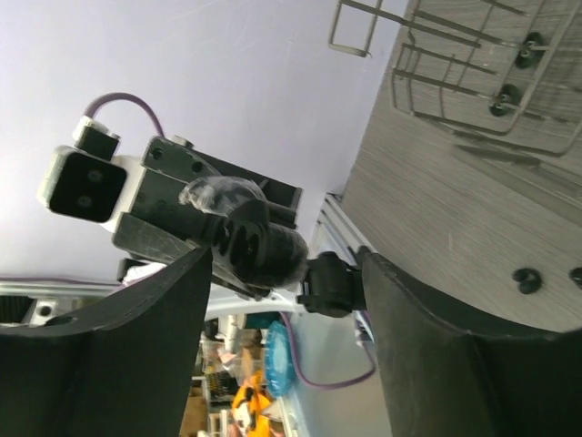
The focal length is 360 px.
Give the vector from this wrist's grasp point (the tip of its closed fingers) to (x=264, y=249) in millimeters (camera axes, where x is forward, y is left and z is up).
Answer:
(-23, 7, 7)

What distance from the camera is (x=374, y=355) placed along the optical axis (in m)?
0.58

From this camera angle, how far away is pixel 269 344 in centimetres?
102.1

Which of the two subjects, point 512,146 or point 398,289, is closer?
point 398,289

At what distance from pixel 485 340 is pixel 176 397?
0.291 ft

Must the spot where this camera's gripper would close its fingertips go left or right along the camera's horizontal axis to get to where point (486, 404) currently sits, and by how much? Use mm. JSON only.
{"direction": "right", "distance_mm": 35}

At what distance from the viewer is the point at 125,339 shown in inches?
2.84

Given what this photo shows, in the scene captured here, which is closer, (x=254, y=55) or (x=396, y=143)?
(x=396, y=143)

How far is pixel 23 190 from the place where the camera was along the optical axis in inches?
25.94

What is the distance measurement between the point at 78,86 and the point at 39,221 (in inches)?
11.07

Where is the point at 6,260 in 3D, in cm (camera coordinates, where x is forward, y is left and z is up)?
(71.2, 57.8, -8.6)

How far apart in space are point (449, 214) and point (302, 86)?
1.286 feet

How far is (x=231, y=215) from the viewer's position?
0.401 feet

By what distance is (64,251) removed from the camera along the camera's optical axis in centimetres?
73.4

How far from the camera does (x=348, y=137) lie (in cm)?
77.5

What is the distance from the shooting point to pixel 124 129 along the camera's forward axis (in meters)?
0.66

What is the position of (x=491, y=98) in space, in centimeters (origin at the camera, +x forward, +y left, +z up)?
(37.8, -21.3, 12.8)

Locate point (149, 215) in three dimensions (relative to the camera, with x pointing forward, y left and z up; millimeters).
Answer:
(225, 90, 2)

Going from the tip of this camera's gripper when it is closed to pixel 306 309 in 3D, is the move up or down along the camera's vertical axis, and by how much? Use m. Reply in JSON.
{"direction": "down", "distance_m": 0.114}

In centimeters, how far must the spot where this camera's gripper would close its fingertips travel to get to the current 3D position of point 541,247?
31.7

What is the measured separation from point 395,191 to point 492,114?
206 millimetres

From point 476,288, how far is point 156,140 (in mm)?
381

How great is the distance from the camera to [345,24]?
664mm

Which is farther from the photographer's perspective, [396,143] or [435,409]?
[396,143]

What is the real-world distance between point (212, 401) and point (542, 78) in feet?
13.47

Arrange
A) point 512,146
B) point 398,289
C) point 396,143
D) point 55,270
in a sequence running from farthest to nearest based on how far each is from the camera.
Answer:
point 55,270 > point 396,143 > point 512,146 > point 398,289

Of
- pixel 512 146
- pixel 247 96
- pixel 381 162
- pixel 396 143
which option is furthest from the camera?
pixel 247 96
